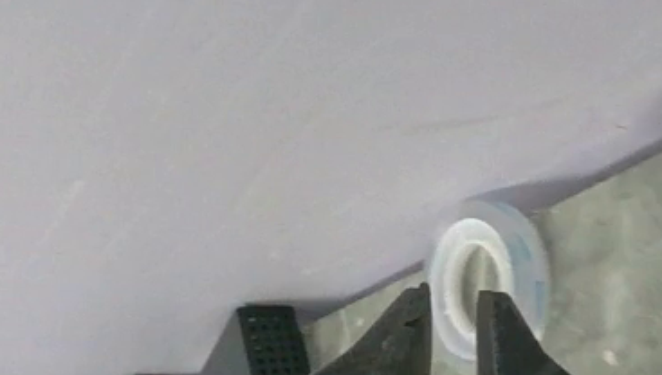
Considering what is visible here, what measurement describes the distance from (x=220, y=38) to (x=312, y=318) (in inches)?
8.64

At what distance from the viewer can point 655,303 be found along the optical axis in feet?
0.547

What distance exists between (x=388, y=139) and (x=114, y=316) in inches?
7.57

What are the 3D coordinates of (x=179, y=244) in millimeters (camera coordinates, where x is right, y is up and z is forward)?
(-45, -17, 251)

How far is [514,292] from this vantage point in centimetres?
20.4

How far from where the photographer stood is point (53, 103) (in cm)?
15.8

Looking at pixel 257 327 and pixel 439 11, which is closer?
pixel 439 11

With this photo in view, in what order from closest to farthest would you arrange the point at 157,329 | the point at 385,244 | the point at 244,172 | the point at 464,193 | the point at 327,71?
the point at 327,71 < the point at 244,172 < the point at 464,193 < the point at 385,244 < the point at 157,329

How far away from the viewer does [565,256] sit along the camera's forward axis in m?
0.196

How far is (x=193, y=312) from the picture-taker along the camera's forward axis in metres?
0.341

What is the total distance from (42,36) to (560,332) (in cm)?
13.4

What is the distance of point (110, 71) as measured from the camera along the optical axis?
0.148 metres

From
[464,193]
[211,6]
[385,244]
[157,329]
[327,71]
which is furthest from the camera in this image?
[157,329]

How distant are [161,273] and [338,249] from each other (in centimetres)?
6.0

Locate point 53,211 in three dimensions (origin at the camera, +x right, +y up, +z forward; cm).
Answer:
(-6.8, -0.6, 21.4)

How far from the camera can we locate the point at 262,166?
19.6 centimetres

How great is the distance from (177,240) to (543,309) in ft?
0.364

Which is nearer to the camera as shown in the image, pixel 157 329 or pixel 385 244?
pixel 385 244

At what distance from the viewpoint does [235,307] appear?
33.6 cm

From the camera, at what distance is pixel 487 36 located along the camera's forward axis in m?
0.141

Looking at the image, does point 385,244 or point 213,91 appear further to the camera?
point 385,244

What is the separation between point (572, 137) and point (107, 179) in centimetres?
11.1

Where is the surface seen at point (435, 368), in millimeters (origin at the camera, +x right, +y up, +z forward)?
(33, -57, 244)
